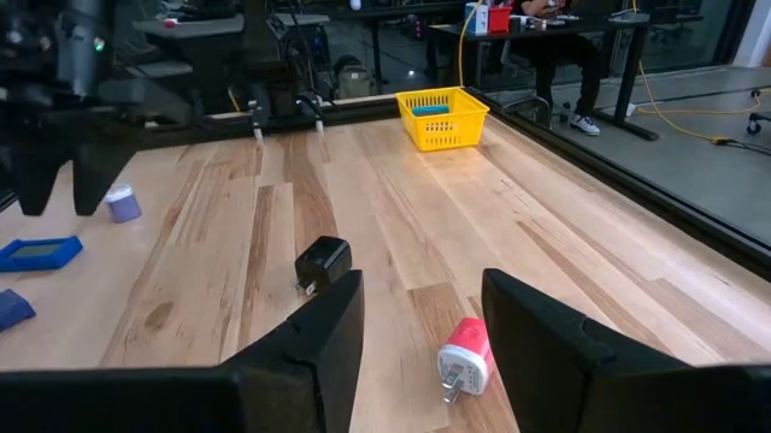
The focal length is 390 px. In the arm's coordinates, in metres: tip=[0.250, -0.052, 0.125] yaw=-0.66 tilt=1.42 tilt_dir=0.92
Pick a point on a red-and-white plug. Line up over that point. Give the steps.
Red-and-white plug: pixel (464, 361)
Spot straight below the gripper: below the image
Error right in the image ≈ 0.023 m
Error up in the image ≈ 0.066 m
Image right, in the arm's axes = (cos(yaw), sin(yaw)) = (cos(-0.66), sin(-0.66)) = (0.790, -0.613)
Image up, in the arm's axes = (-sin(yaw), cos(yaw)) = (0.613, 0.790)
Move = error right × image right + error up × image up = 0.023 × (0.790, -0.613) + 0.066 × (0.613, 0.790) = (0.059, 0.038) m
Target = tip + move = (0.250, -0.052) + (0.059, 0.038) = (0.309, -0.014) m
Length of the move = √(0.059² + 0.038²) = 0.070 m
Lined up before the move (within 0.02 m)? 0.070 ≥ 0.02, so no
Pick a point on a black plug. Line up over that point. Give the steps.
Black plug: pixel (322, 264)
Spot straight below the gripper: below the image
Error right in the image ≈ -0.073 m
Error up in the image ≈ 0.166 m
Image right, in the arm's axes = (cos(yaw), sin(yaw)) = (cos(-0.66), sin(-0.66)) = (0.790, -0.613)
Image up, in the arm's axes = (-sin(yaw), cos(yaw)) = (0.613, 0.790)
Move = error right × image right + error up × image up = -0.073 × (0.790, -0.613) + 0.166 × (0.613, 0.790) = (0.044, 0.176) m
Target = tip + move = (0.250, -0.052) + (0.044, 0.176) = (0.294, 0.124) m
Length of the move = √(0.044² + 0.176²) = 0.181 m
Lined up before the move (within 0.02 m)? 0.181 ≥ 0.02, so no
